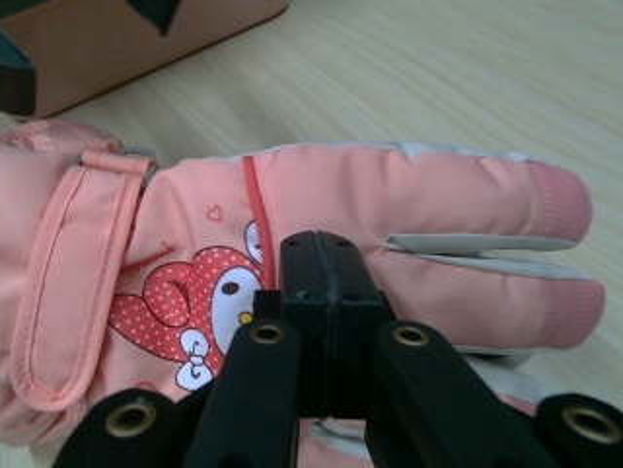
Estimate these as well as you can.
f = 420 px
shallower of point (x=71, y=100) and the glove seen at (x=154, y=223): the glove seen at (x=154, y=223)
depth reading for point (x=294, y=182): 10.7 cm
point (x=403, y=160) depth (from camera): 11.2 cm
